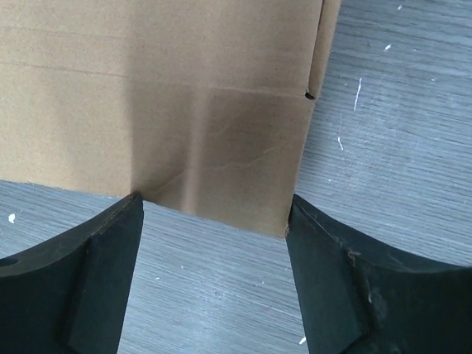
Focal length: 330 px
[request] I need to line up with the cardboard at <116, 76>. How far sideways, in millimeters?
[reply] 35 millimeters left
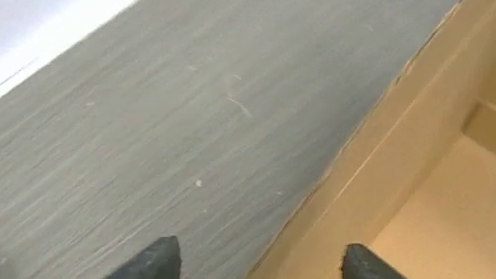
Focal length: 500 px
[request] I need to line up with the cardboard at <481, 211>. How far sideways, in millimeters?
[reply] 189 millimeters right
